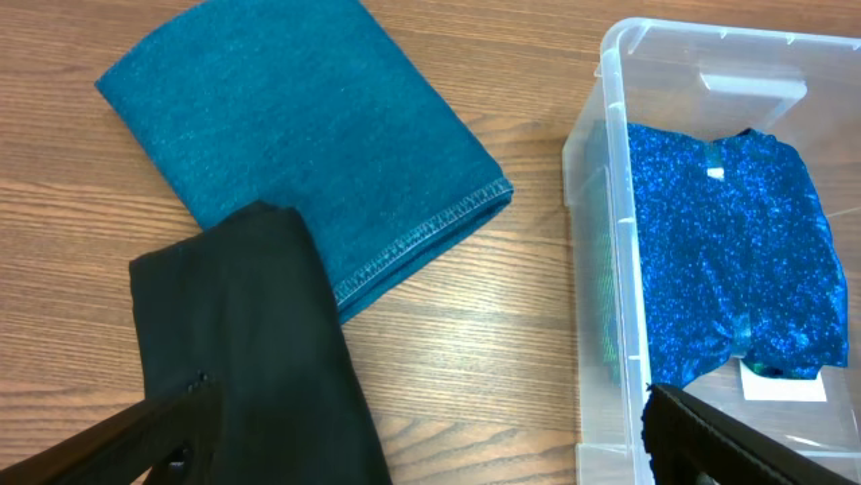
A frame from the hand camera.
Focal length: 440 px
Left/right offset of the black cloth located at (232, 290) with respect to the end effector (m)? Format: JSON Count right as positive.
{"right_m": -0.133}
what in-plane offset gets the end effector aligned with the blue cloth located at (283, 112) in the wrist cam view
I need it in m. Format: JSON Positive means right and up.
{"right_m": -0.122, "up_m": 0.012}
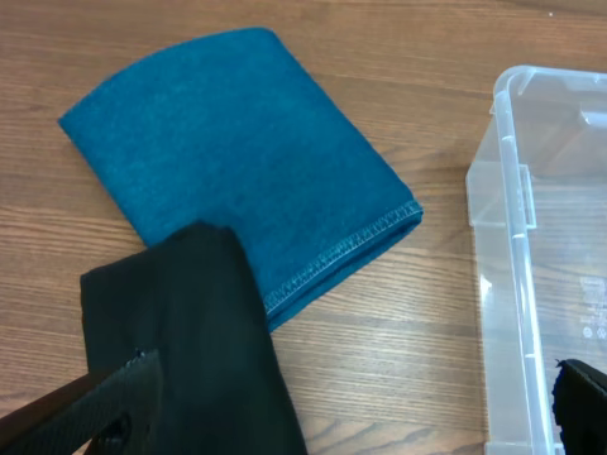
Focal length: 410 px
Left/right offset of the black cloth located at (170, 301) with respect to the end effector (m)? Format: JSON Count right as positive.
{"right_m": -0.139}
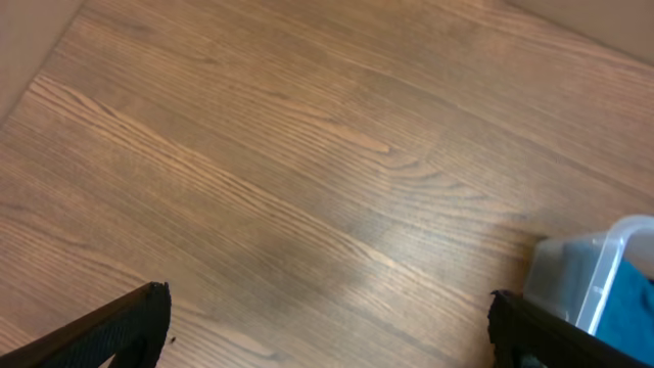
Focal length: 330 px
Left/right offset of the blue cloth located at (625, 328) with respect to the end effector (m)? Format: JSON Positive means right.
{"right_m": 0.315}
